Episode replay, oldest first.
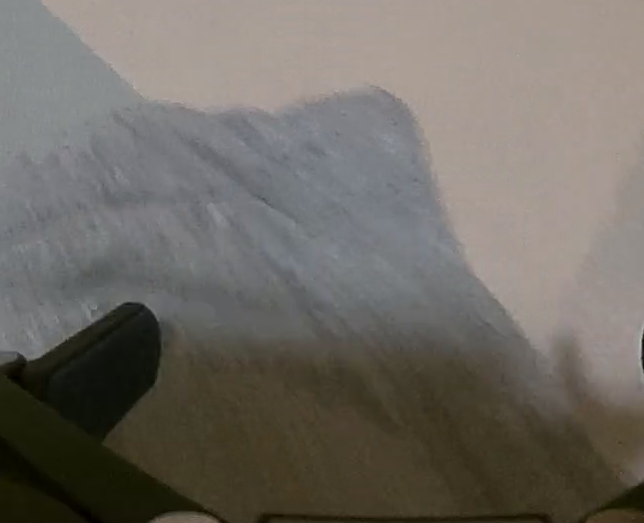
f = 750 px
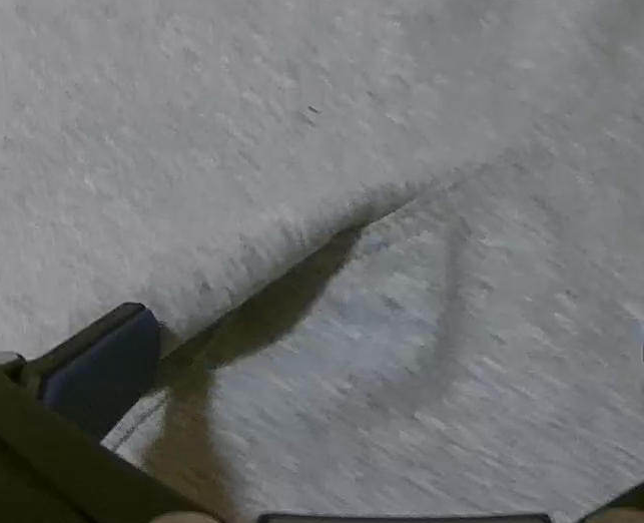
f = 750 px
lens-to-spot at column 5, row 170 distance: 0.222 metres
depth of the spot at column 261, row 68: 0.242 metres
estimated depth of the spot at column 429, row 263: 0.175 metres
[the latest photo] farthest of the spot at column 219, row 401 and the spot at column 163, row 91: the spot at column 163, row 91
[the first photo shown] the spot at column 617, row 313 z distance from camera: 0.225 metres
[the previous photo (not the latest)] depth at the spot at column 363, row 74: 0.228 metres
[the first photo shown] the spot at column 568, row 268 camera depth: 0.226 metres
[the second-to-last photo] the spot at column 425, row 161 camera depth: 0.221 metres
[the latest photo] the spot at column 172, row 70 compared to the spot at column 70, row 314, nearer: the spot at column 70, row 314
